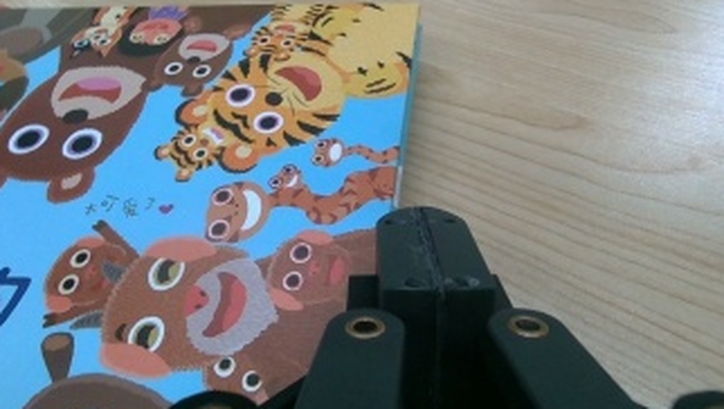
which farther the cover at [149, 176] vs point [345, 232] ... The cover at [149, 176]
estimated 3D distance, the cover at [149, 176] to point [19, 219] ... 3.4 cm
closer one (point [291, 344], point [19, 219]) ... Point [291, 344]
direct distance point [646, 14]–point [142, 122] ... 17.7 cm
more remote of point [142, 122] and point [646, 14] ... Point [646, 14]
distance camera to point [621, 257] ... 12.3 cm
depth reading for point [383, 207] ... 9.8 cm
